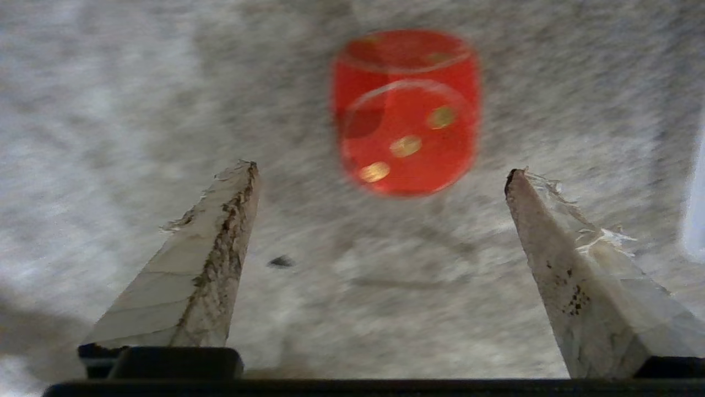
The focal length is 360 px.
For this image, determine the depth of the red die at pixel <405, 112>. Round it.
around 0.10 m

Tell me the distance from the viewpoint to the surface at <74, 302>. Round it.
around 0.30 m

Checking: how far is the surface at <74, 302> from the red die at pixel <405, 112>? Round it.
around 0.34 m

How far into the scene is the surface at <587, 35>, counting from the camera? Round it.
around 0.13 m

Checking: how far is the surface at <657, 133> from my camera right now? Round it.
around 0.15 m

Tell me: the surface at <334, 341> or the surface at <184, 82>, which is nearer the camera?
the surface at <184, 82>

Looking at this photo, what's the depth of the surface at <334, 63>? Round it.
around 0.15 m

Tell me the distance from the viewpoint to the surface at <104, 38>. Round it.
around 0.15 m

